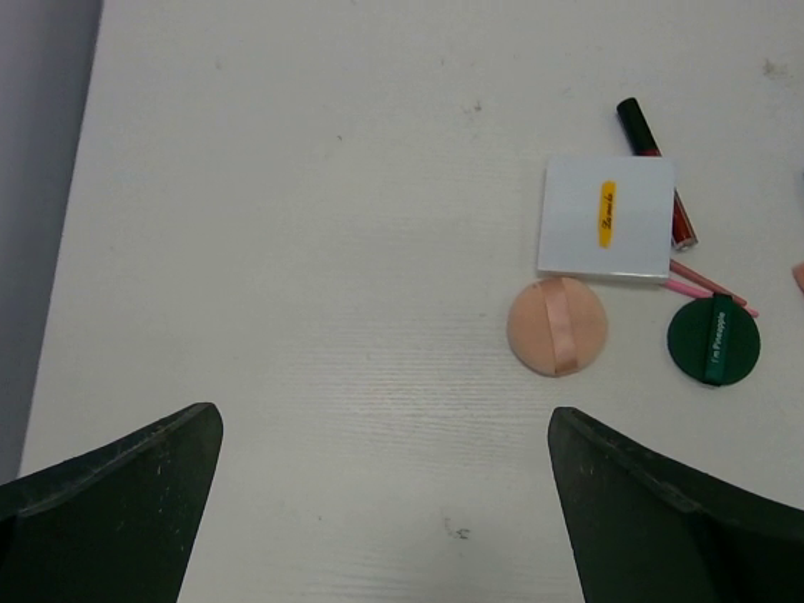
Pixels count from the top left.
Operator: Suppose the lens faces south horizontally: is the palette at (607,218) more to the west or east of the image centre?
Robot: west
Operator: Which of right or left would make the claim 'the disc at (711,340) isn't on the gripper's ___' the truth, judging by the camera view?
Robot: left
